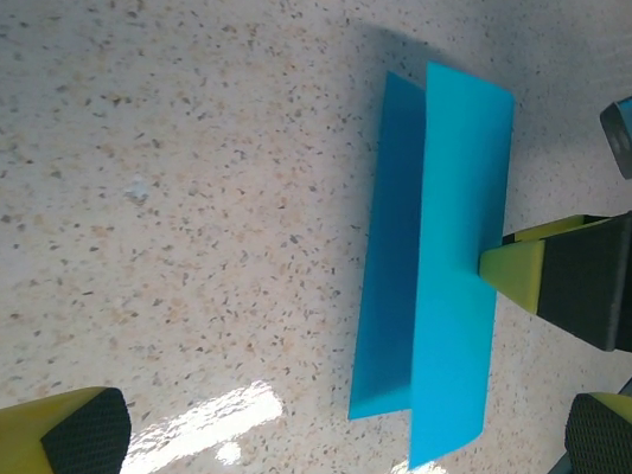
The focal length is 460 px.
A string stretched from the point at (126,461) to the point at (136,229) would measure 3.3 inches.
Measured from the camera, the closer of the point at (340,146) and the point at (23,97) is the point at (23,97).
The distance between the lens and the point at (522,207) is 14.2 inches.
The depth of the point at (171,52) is 6.9 inches.
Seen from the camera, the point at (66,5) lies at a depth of 6.1 inches.
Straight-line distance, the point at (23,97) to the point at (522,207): 13.1 inches.
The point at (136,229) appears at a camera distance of 6.7 inches.
